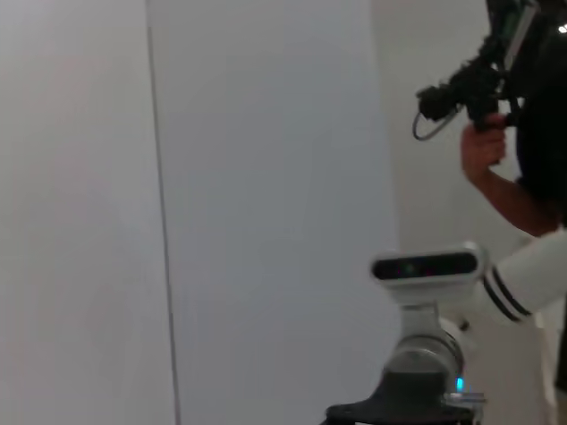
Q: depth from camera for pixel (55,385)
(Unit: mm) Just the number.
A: 581
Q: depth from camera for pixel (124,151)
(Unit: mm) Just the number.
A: 780
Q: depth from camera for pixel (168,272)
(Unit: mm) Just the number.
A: 846
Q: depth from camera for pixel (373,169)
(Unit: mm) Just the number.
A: 850
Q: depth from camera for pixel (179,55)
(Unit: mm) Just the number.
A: 903
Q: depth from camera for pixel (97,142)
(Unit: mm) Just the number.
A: 718
